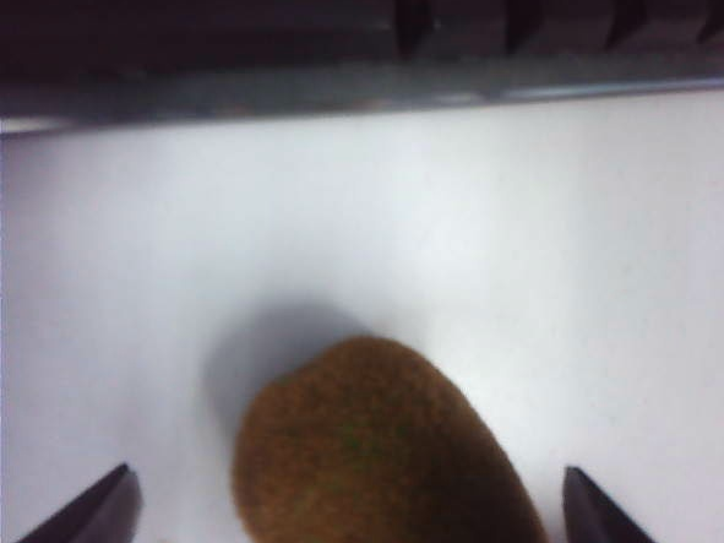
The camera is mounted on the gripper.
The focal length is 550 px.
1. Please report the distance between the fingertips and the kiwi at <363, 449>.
0.5 centimetres away.
